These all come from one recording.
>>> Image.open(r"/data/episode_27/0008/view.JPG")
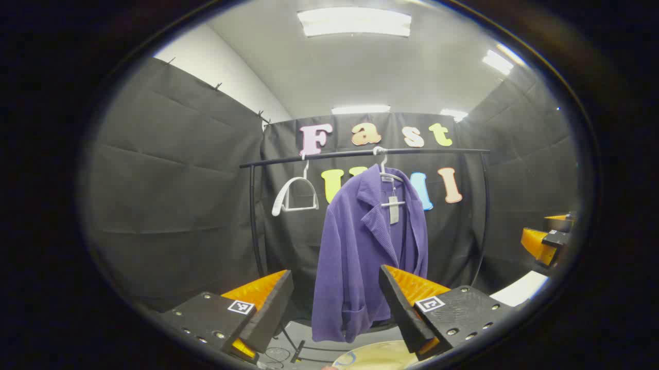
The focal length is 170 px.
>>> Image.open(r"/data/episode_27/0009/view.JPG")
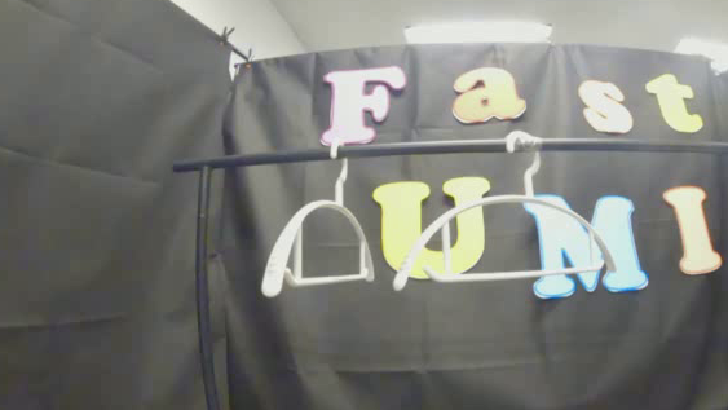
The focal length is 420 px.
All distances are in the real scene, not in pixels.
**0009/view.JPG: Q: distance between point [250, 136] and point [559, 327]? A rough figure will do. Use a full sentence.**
Point [559, 327] lies at a distance from point [250, 136] of about 117 cm.

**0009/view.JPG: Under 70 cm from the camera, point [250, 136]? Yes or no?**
no

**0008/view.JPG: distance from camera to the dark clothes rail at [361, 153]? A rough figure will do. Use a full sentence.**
The distance from the camera to the dark clothes rail at [361, 153] is 50 cm.

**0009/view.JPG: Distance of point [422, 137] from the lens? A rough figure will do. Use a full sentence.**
The camera's distance to point [422, 137] comes out to 120 cm.

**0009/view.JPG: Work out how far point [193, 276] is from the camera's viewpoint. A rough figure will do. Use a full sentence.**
The camera is separated from point [193, 276] by 119 cm.

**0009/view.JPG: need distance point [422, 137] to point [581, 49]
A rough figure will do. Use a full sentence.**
The segment joining point [422, 137] and point [581, 49] has a length of 68 cm.

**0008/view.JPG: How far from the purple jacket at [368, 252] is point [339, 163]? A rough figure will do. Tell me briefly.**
Straight-line distance, point [339, 163] to the purple jacket at [368, 252]: 89 cm.

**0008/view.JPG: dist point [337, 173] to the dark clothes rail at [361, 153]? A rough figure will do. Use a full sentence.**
The distance from point [337, 173] to the dark clothes rail at [361, 153] is 65 cm.

